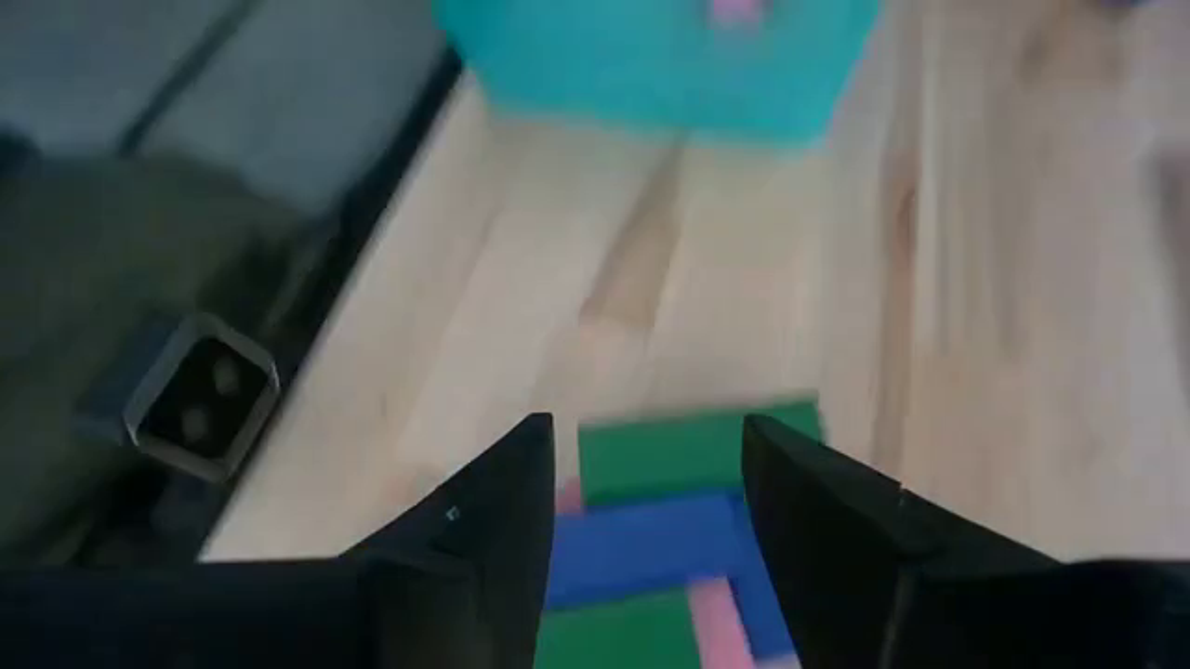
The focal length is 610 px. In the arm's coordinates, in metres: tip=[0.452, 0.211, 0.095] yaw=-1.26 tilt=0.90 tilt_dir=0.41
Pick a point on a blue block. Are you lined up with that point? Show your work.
Blue block: pixel (634, 549)
Spot straight below the gripper: (677, 528)
Error right in the picture ≈ -0.012 m
Error up in the picture ≈ -0.006 m
Picture right, in the arm's axes = (cos(yaw), sin(yaw)) = (cos(-1.26), sin(-1.26)) = (0.306, -0.952)
Picture up, in the arm's axes = (-sin(yaw), cos(yaw)) = (0.952, 0.306)
Move = error right × picture right + error up × picture up = -0.012 × (0.306, -0.952) + (-0.006) × (0.952, 0.306) = (-0.009, 0.010) m
Goal = tip + move = (0.452, 0.211) + (-0.009, 0.010) = (0.443, 0.221) m
Distance to move = √((-0.009)² + 0.010²) = 0.013 m
Lined up (within 0.02 m)? 0.013 < 0.02, so yes
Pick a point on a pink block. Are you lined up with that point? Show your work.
Pink block: pixel (720, 632)
Spot straight below the gripper: (677, 528)
Error right in the picture ≈ 0.009 m
Error up in the picture ≈ -0.026 m
Picture right, in the arm's axes = (cos(yaw), sin(yaw)) = (cos(-1.26), sin(-1.26)) = (0.306, -0.952)
Picture up, in the arm's axes = (-sin(yaw), cos(yaw)) = (0.952, 0.306)
Move = error right × picture right + error up × picture up = 0.009 × (0.306, -0.952) + (-0.026) × (0.952, 0.306) = (-0.022, -0.017) m
Goal = tip + move = (0.452, 0.211) + (-0.022, -0.017) = (0.430, 0.194) m
Distance to move = √((-0.022)² + (-0.017)²) = 0.028 m
Lined up (within 0.02 m)? 0.028 ≥ 0.02, so no
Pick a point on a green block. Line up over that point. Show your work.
Green block: pixel (662, 456)
Spot straight below the gripper: (677, 528)
Error right in the picture ≈ -0.004 m
Error up in the picture ≈ 0.021 m
Picture right, in the arm's axes = (cos(yaw), sin(yaw)) = (cos(-1.26), sin(-1.26)) = (0.306, -0.952)
Picture up, in the arm's axes = (-sin(yaw), cos(yaw)) = (0.952, 0.306)
Move = error right × picture right + error up × picture up = -0.004 × (0.306, -0.952) + 0.021 × (0.952, 0.306) = (0.019, 0.010) m
Goal = tip + move = (0.452, 0.211) + (0.019, 0.010) = (0.471, 0.221) m
Distance to move = √(0.019² + 0.010²) = 0.021 m
Lined up before moving (within 0.02 m)? 0.021 ≥ 0.02, so no
